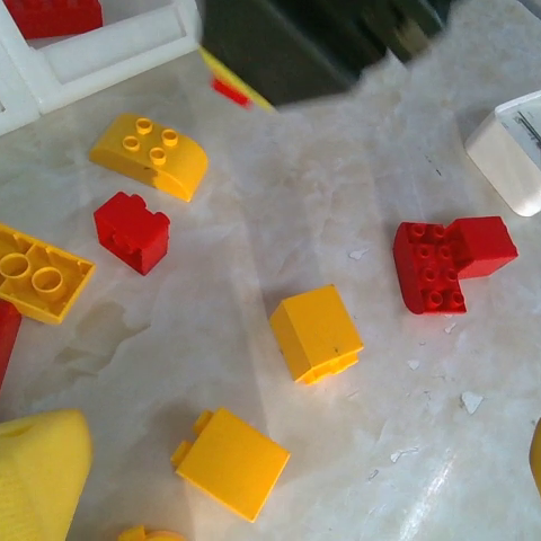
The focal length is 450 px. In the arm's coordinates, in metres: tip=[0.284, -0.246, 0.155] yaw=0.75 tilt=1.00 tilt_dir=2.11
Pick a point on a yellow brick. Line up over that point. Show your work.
Yellow brick: pixel (232, 462)
Where the gripper would land: (228, 476)
Error right in the image ≈ 0.001 m
Error up in the image ≈ 0.006 m
Image right, in the arm's axes = (cos(yaw), sin(yaw)) = (cos(0.75), sin(0.75)) = (0.732, 0.682)
Image up, in the arm's axes = (-sin(yaw), cos(yaw)) = (-0.682, 0.732)
Move = error right × image right + error up × image up = 0.001 × (0.732, 0.682) + 0.006 × (-0.682, 0.732) = (-0.003, 0.005) m
New position = tip + move = (0.284, -0.246) + (-0.003, 0.005) = (0.281, -0.241) m
Distance to move = √((-0.003)² + 0.005²) = 0.006 m
Already lined up (within 0.02 m)? 0.006 < 0.02, so yes
